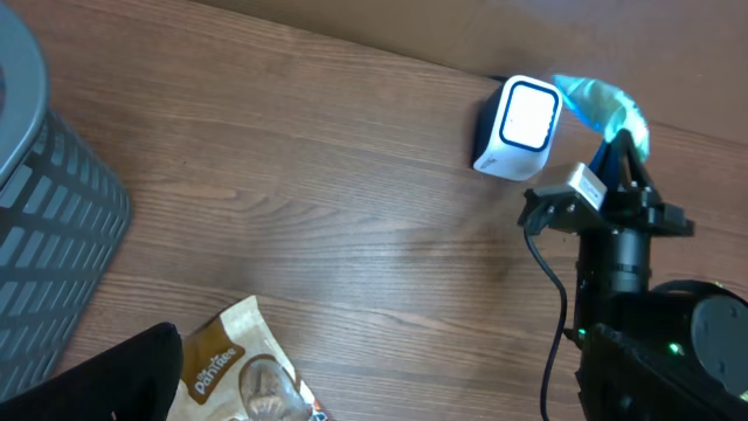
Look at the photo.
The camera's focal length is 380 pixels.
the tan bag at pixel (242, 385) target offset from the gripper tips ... Left: 14.5 cm, down: 27.2 cm, forward: 21.0 cm.
